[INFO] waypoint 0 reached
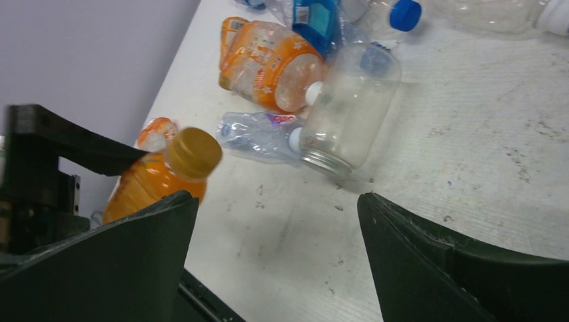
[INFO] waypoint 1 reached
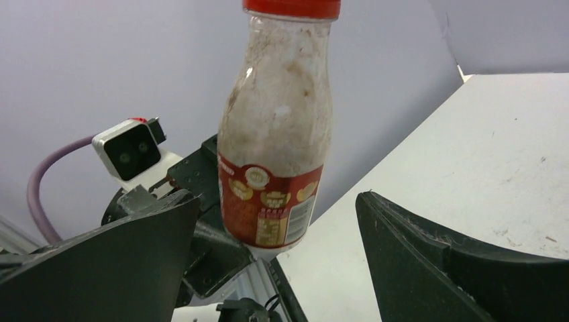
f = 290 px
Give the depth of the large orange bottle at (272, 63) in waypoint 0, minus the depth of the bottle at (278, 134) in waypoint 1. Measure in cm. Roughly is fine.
22
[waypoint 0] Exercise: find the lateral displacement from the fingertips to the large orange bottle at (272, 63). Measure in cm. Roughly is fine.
1 left
